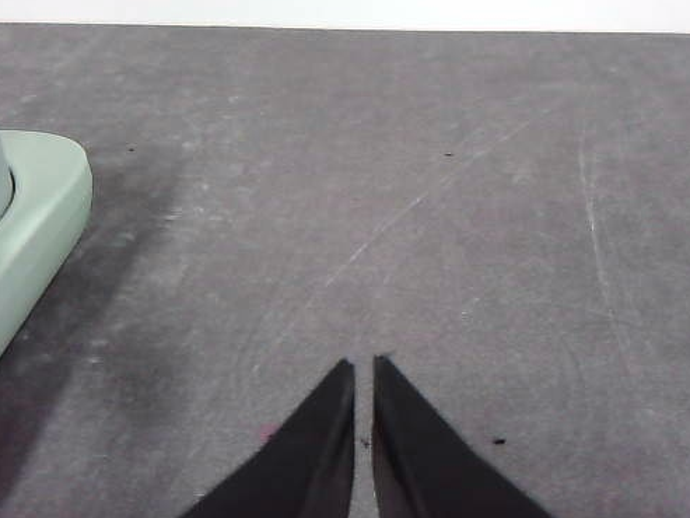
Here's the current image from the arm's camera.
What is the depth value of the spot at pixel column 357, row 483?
0.236 m.
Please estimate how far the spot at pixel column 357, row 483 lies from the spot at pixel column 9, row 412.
0.143 m.
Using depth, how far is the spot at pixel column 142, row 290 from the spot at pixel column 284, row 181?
0.127 m.
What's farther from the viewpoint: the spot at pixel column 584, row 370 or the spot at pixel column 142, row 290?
The spot at pixel column 142, row 290.
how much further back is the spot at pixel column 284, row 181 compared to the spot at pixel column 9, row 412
0.149 m.
